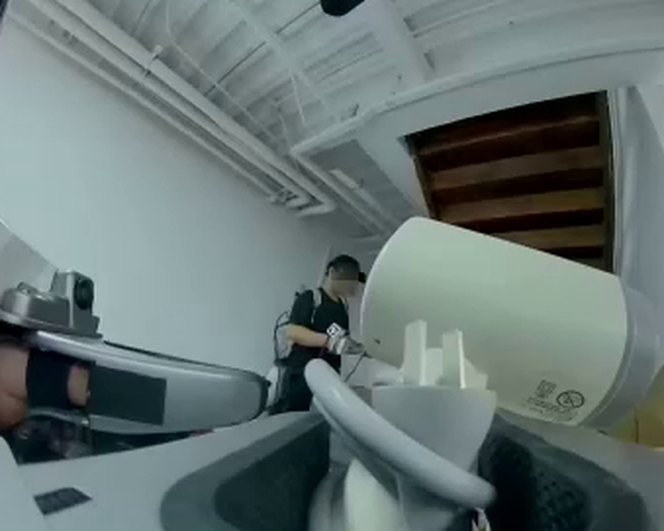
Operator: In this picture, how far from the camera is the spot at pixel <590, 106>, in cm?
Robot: 113.9
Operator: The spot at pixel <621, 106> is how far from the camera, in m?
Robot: 1.092
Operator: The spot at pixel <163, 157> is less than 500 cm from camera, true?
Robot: Yes
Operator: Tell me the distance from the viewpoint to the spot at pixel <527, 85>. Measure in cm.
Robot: 112.7
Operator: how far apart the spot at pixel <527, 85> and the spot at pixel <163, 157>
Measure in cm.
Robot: 250.7
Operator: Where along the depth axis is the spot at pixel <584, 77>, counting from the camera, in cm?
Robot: 93.7
